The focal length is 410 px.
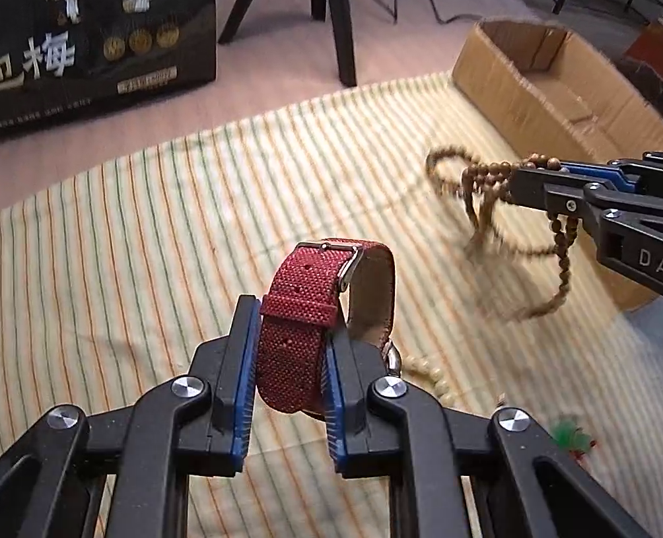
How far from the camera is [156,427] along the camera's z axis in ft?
0.221

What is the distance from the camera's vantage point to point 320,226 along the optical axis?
233 millimetres

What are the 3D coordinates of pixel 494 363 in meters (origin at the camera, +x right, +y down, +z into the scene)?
(0.091, 0.054, 0.211)

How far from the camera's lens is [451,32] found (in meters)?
0.390

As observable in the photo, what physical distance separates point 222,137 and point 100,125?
0.312 ft

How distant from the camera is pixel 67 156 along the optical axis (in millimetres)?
226

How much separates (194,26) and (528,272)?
28.2 centimetres

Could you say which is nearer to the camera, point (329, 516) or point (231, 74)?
point (329, 516)

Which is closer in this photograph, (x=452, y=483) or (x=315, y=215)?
(x=452, y=483)

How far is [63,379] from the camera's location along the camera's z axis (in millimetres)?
164

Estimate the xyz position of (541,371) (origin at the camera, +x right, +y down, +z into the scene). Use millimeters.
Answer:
(123, 64, 212)

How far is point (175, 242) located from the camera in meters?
0.212

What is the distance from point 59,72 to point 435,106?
289 millimetres

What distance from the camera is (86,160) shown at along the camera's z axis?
0.748ft

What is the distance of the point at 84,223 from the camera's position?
20.5 cm

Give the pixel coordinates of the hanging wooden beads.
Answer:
(488, 201)

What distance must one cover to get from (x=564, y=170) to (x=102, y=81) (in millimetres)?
291

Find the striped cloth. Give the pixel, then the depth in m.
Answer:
(55, 290), 0.183 m

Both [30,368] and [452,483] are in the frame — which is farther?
[30,368]
